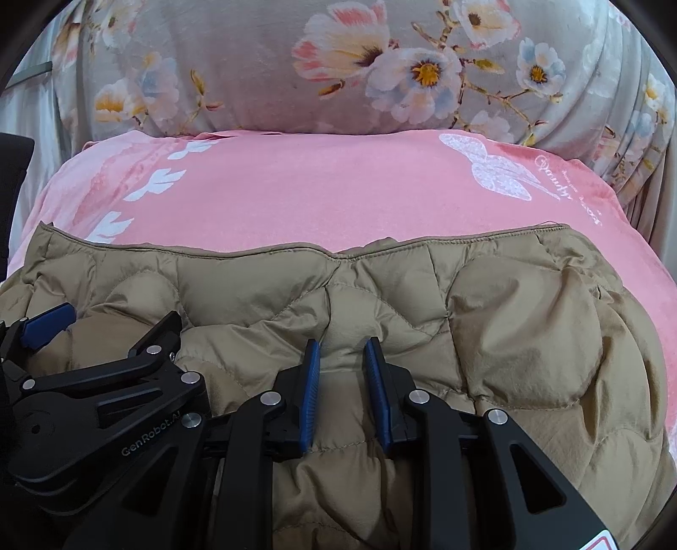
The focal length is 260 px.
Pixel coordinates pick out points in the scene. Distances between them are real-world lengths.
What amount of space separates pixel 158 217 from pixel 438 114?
582 millimetres

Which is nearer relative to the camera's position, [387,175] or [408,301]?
[408,301]

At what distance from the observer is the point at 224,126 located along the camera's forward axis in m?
0.484

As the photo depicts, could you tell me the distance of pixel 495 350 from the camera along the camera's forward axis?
0.291 ft

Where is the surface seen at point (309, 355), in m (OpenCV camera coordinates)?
(-0.012, 0.028, 0.100)

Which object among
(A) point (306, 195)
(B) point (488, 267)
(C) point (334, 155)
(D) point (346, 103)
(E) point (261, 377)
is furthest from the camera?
(D) point (346, 103)

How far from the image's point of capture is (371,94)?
0.422m

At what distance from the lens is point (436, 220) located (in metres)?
0.250

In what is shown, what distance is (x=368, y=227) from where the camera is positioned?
0.243m

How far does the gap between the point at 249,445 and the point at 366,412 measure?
48 mm

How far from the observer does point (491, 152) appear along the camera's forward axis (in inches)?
17.85

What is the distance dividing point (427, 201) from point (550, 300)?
0.681 feet

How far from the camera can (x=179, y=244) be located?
9.06 inches

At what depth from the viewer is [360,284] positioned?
0.434ft

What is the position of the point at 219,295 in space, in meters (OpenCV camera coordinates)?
(-0.060, 0.006, 0.121)

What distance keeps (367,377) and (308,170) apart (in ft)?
1.006

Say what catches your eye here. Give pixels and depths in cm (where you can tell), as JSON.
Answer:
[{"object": "grey floral quilt", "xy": [254, 64]}, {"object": "pink blanket", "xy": [317, 191], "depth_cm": 29.3}, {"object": "jacket", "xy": [529, 317], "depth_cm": 9.3}]

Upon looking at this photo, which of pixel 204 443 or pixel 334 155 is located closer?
pixel 204 443
